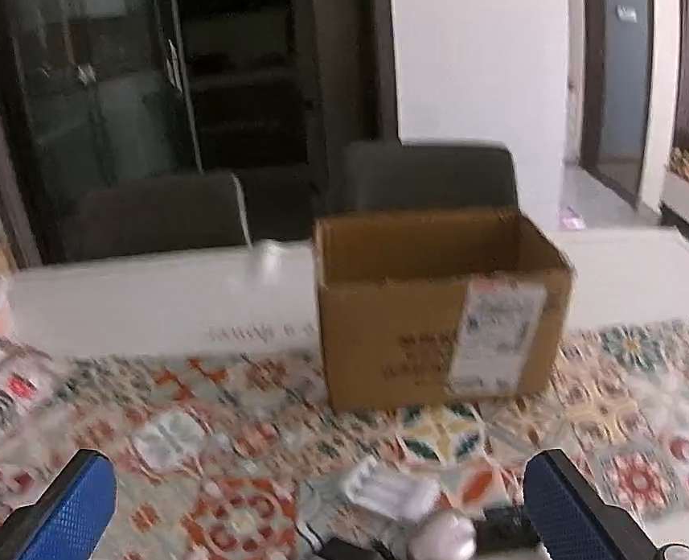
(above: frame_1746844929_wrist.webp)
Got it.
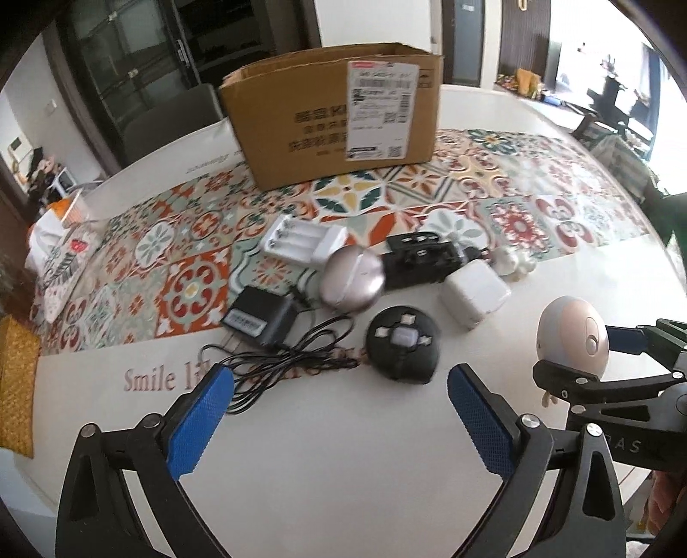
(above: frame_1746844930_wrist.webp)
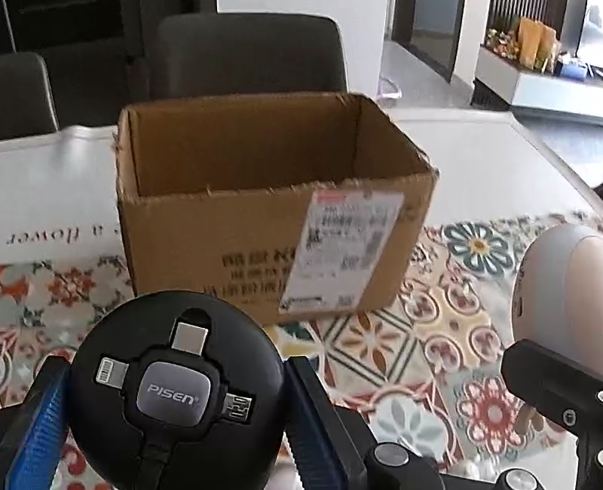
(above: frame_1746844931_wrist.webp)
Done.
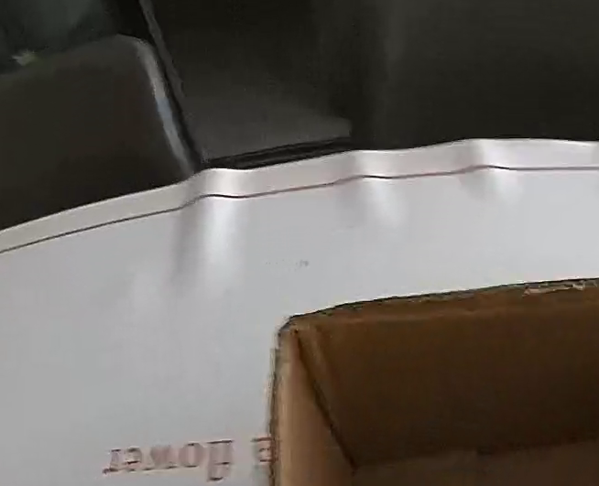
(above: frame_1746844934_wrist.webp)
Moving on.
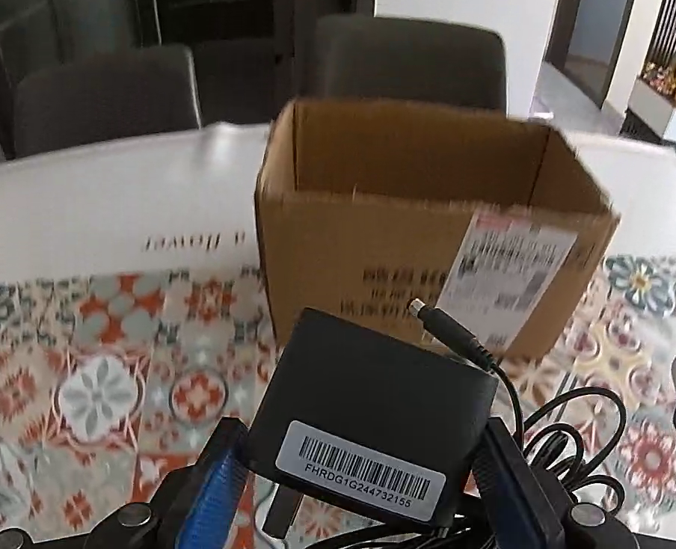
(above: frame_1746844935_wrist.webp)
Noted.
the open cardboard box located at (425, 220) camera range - 11 inches.
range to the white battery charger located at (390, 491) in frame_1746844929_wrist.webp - 16 inches.
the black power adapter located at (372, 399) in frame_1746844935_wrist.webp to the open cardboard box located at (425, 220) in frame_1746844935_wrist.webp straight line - 7 inches.
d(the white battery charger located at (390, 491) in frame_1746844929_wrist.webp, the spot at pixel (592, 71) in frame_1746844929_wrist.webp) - 155 inches.
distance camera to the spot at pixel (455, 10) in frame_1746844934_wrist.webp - 22 inches.
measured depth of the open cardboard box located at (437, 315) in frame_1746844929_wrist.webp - 17 inches.
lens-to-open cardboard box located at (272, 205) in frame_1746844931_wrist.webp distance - 13 inches.
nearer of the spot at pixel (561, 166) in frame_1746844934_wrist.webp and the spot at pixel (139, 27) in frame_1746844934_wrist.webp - The spot at pixel (561, 166) in frame_1746844934_wrist.webp.
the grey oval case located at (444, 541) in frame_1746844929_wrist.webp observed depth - 13 inches.
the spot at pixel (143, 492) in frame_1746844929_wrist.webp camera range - 16 inches.
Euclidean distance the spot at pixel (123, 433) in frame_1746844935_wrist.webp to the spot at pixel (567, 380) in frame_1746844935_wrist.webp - 15 inches.
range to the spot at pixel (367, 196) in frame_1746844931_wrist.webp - 13 inches.
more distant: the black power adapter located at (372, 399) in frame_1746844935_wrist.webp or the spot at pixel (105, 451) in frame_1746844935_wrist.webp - The spot at pixel (105, 451) in frame_1746844935_wrist.webp.
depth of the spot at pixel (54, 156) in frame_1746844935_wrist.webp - 25 inches.
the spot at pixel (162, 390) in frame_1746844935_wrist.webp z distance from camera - 14 inches.
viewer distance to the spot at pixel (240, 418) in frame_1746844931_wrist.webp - 4 inches.
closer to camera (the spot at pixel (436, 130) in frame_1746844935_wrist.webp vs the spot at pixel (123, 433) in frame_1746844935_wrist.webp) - The spot at pixel (123, 433) in frame_1746844935_wrist.webp.
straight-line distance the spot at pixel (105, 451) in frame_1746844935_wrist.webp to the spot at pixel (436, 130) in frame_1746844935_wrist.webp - 15 inches.
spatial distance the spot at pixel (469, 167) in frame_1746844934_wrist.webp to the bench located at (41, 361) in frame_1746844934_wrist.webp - 15 inches.
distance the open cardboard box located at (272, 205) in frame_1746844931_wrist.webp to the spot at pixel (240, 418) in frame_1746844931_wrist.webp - 9 inches.
